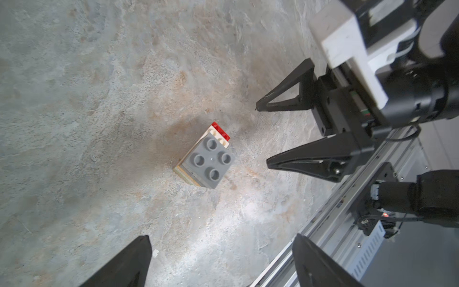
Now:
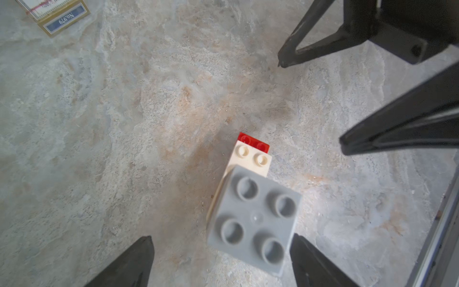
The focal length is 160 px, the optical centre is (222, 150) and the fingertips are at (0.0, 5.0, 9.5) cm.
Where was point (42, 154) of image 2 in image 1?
[40, 72]
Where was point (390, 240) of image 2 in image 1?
[282, 224]
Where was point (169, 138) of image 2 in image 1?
[159, 105]
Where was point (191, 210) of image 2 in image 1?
[161, 164]
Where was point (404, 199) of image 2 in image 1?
[298, 203]
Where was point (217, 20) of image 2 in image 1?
[222, 32]
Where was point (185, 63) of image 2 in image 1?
[188, 53]
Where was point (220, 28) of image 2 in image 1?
[222, 39]
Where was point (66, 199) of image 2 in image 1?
[55, 119]
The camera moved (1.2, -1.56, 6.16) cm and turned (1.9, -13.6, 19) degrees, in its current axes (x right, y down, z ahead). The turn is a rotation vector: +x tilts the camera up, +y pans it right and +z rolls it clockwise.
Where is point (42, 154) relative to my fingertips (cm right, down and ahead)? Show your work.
Match in image 1: (40, 72)
Lens distortion: small
Corrected for the turn = (40, 72) rotated by (-1.9, 13.6, -19) degrees = (100, 138)
Parallax in x = 100 - 42 = 58 px
Pixels from centre = 100 - 222 = -122 px
Depth = (focal length × move right - pixels from centre × move ahead) / parallax = (160 × 1.2 - (-122) × 6.16) / 58 = (192 - (-751.52)) / 58 = 943.52 / 58 = 16.3 cm
Right of the camera = (x - centre x) × depth / focal length = (42 - 222) × 16.3 / 160 = -18.3 cm
Down from the camera = (y - centre y) × depth / focal length = (154 - 150) × 16.3 / 160 = 0.4 cm
Offset = (right, down, depth) - fingertips = (-18.3, 0.4, 16.3) - (0.0, 5.0, 9.5) = (-18.3, -4.6, 6.8) cm
Between the fingers? no
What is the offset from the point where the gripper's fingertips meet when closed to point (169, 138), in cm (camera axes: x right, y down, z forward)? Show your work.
Match in image 1: (159, 105)
Lens distortion: small
Corrected for the turn = (159, 105) rotated by (-1.9, 13.6, -19) degrees = (190, 129)
Parallax in x = 190 - 169 = 21 px
Pixels from centre = 190 - 222 = -32 px
Depth = (focal length × move right - pixels from centre × move ahead) / parallax = (160 × 1.2 - (-32) × 6.16) / 21 = (192 - (-197.12)) / 21 = 389.12 / 21 = 18.5 cm
Right of the camera = (x - centre x) × depth / focal length = (169 - 222) × 18.5 / 160 = -6.1 cm
Down from the camera = (y - centre y) × depth / focal length = (138 - 150) × 18.5 / 160 = -1.4 cm
Offset = (right, down, depth) - fingertips = (-6.1, -1.4, 18.5) - (0.0, 5.0, 9.5) = (-6.1, -6.4, 9.0) cm
Between the fingers? no
